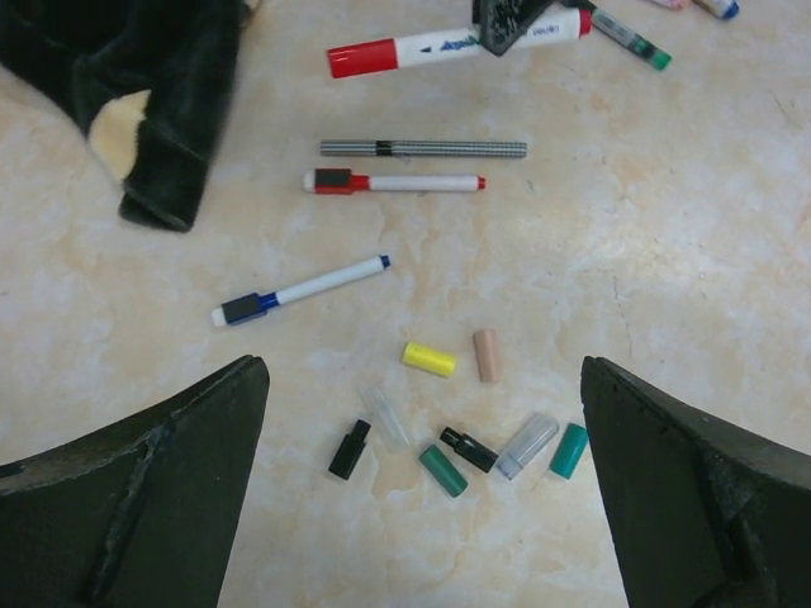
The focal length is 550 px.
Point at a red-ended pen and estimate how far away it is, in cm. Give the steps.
Pixel: (325, 180)
Edges: (304, 181), (484, 181)
Size in the image = 484 - 304 = 180 px
Real size ≈ 11.1 cm
Distance from the camera = focal length · real size / size in the image = 550 · 11.1 / 180 = 33.9 cm
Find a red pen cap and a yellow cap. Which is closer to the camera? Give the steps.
Red pen cap: pixel (366, 57), depth ≈ 23.6 cm
Yellow cap: pixel (422, 357), depth ≈ 32.0 cm
Comparison: 23.6 < 32.0
Closer to the camera: red pen cap
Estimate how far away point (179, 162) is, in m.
0.33
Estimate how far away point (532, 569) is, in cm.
30.8
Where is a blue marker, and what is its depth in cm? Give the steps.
Pixel: (250, 307)
Edges: (213, 319), (389, 260)
Size in the image = √((389 - 213)² + (319 - 260)²) = 186 px
Real size ≈ 11.1 cm
Distance from the camera = focal length · real size / size in the image = 550 · 11.1 / 186 = 32.8 cm
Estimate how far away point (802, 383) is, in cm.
32.0
